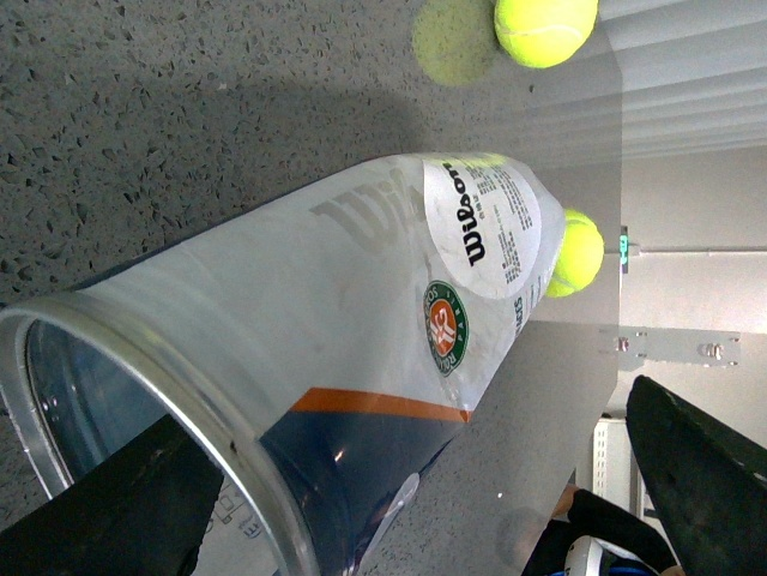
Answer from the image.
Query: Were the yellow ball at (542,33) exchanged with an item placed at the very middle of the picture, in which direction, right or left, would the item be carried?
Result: right
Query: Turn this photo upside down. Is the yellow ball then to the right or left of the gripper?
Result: left
